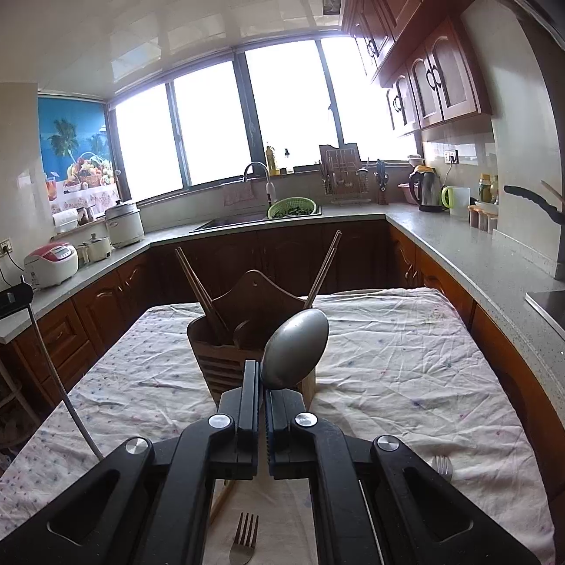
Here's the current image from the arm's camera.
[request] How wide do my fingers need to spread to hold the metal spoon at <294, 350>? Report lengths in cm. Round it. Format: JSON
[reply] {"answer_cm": 2}
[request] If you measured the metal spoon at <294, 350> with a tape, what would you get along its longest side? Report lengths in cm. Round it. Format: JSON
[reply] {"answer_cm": 4}
